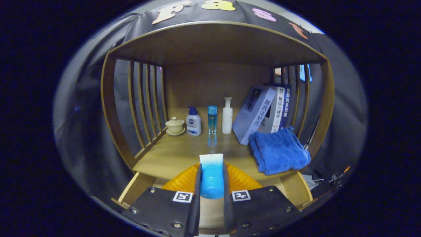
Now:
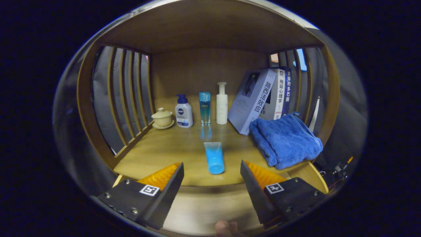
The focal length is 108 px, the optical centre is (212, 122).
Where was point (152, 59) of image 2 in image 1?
[166, 71]
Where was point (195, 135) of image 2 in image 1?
[203, 142]
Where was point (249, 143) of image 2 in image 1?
[247, 152]
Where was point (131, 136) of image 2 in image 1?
[148, 140]
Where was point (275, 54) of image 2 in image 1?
[279, 68]
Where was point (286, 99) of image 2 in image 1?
[284, 114]
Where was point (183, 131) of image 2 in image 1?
[192, 138]
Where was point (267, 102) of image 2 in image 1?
[267, 117]
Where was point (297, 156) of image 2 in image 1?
[282, 166]
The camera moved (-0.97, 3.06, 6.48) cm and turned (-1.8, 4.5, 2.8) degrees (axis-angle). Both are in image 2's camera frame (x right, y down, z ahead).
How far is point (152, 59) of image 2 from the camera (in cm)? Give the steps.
Same point in image 1: (166, 71)
Lens distortion: too large to triangulate
Depth ≈ 34.5 cm
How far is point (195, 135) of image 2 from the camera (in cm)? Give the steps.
Same point in image 1: (203, 142)
Lens distortion: small
Without the rotation = (203, 142) rotated by (1.8, -4.5, -2.8) degrees = (195, 139)
Parallax in y = 139 - 135 = 4 px, too small to triangulate
Depth ≈ 35.4 cm
